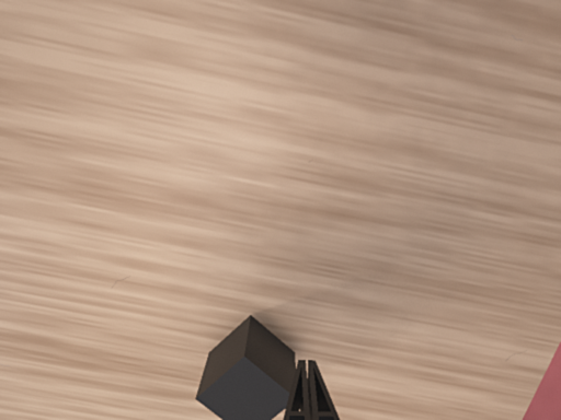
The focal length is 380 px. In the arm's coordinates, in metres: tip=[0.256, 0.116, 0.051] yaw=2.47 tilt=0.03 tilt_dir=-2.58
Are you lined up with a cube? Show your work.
Cube: at (248, 374)
Going straight down, the gripper lands at: (299, 288)
Offset right in the image: about -0.024 m
Offset up in the image: about -0.026 m
Image right, in the arm's axes = (cos(yaw), sin(yaw)) = (cos(2.47), sin(2.47)) = (-0.783, 0.622)
Image up, in the arm's axes = (-sin(yaw), cos(yaw)) = (-0.622, -0.783)
Move = offset right * image right + offset up * image up = -0.024 * (-0.783, 0.622) + (-0.026) * (-0.622, -0.783) = (0.035, 0.005) m
New position = tip + move = (0.256, 0.116) + (0.035, 0.005) = (0.291, 0.121) m
Length of the move = sqrt(0.035^2 + 0.005^2) = 0.035 m
Lined up (within 0.02 m)? 0.035 >= 0.02, so no
